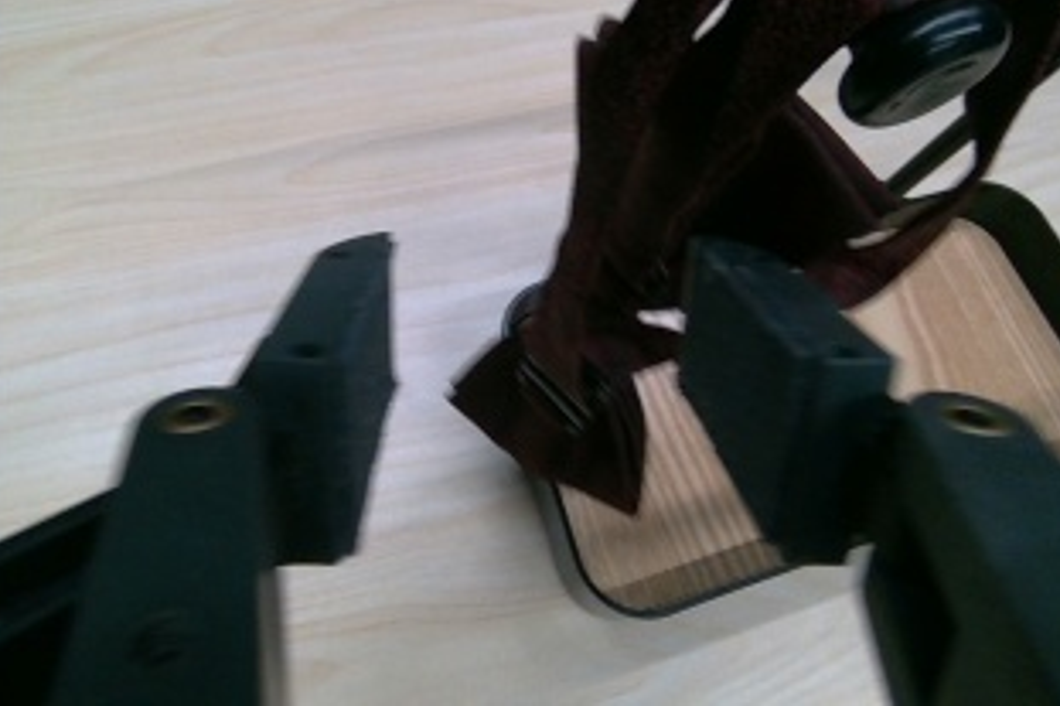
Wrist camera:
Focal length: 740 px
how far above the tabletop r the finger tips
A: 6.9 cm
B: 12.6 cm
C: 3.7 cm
B
